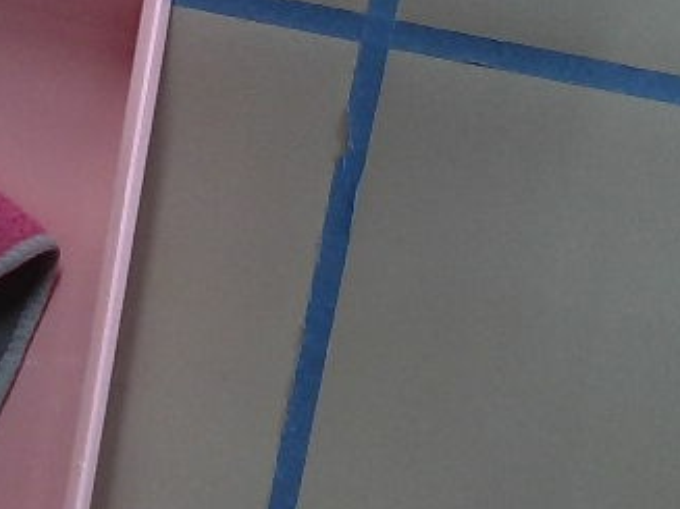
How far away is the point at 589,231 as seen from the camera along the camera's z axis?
0.349 m

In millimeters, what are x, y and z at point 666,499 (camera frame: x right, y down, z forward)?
(116, 87, 359)

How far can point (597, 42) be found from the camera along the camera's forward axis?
0.344 metres

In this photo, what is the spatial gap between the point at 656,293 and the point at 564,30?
9.9 centimetres

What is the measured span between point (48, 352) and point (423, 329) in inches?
5.20

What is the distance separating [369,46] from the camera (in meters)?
0.337

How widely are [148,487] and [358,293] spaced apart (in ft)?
0.332

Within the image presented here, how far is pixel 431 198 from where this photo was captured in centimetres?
34.3

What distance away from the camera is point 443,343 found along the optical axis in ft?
1.138

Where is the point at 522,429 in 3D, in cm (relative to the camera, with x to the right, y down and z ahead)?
(6.4, 6.2, 35.2)

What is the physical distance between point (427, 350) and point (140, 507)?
11.6 centimetres

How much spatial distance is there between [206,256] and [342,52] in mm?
86

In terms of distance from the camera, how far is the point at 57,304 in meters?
0.331

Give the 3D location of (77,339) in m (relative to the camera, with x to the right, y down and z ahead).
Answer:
(-0.092, 0.030, 0.332)

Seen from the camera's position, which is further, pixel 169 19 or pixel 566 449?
pixel 566 449

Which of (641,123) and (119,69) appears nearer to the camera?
(119,69)

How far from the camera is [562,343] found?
35.1cm

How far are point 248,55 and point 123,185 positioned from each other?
0.381ft

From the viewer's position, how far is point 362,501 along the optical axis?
0.348 meters

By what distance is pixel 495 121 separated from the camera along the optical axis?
0.343 metres

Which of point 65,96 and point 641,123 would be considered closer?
point 65,96
